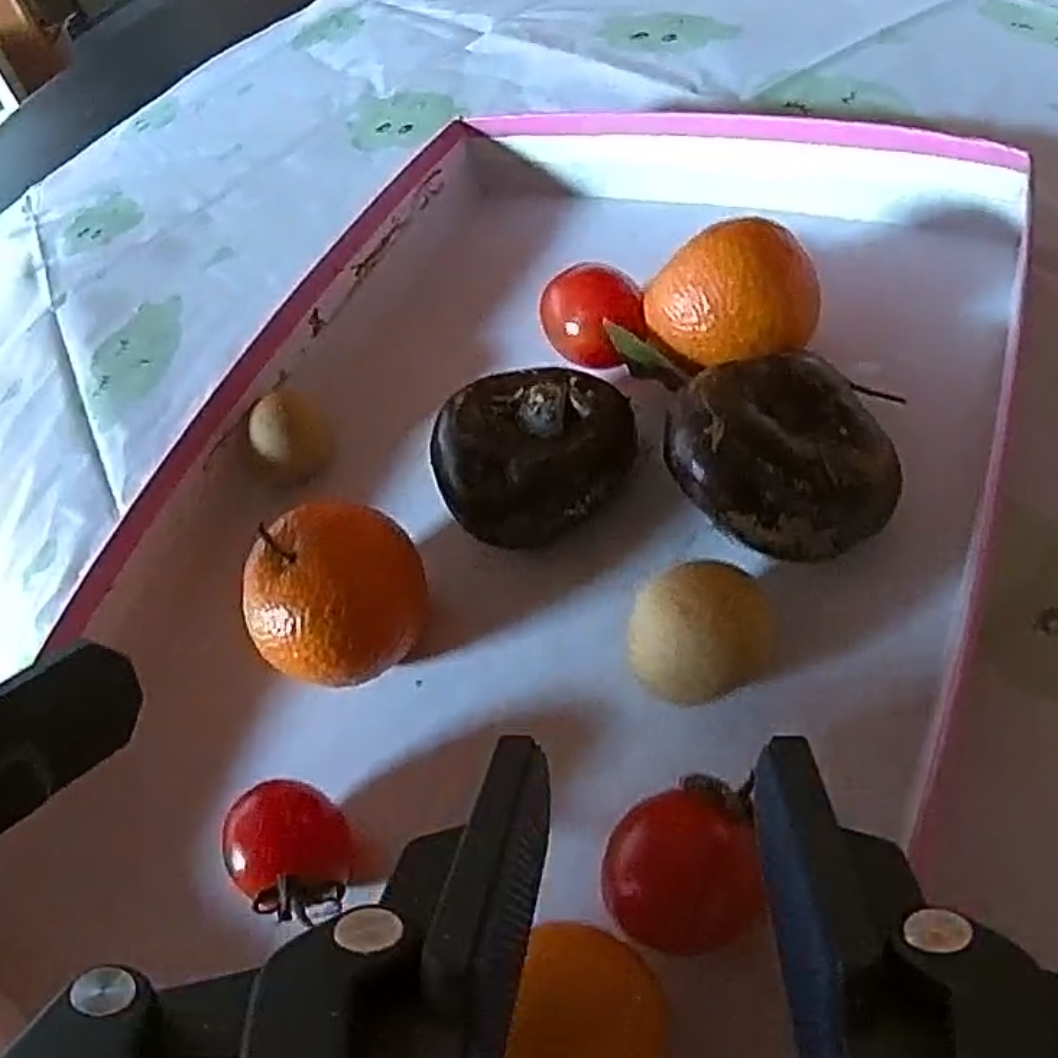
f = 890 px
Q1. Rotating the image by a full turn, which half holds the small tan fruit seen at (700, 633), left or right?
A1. right

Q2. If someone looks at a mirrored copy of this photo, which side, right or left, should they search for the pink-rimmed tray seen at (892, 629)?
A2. left

